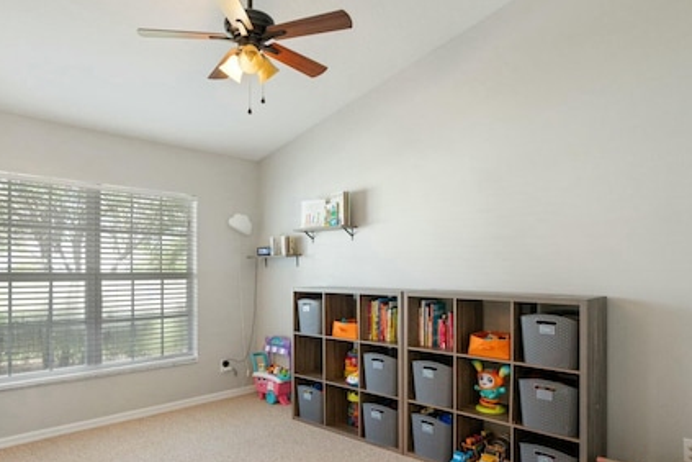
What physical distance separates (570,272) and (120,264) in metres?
3.47

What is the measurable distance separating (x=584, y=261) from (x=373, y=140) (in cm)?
188

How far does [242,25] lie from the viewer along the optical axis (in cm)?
215

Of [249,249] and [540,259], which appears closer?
[540,259]

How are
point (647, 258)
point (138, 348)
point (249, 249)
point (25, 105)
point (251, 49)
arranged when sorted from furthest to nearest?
point (249, 249) > point (138, 348) > point (25, 105) > point (647, 258) > point (251, 49)

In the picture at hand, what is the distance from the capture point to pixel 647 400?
105 inches

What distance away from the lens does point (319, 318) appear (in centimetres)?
382

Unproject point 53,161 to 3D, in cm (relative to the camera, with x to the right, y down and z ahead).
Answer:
(-232, -54, 348)

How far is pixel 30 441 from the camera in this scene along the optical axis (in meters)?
3.17

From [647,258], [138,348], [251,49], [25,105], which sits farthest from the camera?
[138,348]

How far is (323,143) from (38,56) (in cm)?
233

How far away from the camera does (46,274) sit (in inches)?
134

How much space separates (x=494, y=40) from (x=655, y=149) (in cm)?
127

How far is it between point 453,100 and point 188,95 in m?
1.99

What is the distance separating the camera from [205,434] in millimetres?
3404

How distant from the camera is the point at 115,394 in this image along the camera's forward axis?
368cm

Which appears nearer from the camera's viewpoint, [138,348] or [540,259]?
[540,259]

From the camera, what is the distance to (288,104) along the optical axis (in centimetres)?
395

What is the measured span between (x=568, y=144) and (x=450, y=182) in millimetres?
793

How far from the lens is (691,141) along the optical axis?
2.65 metres

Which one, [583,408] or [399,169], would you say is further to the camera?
[399,169]

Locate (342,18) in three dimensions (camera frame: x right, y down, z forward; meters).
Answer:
(-0.03, -0.93, 2.12)

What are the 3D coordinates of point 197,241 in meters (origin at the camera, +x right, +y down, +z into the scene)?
(-1.47, 0.11, 4.40)
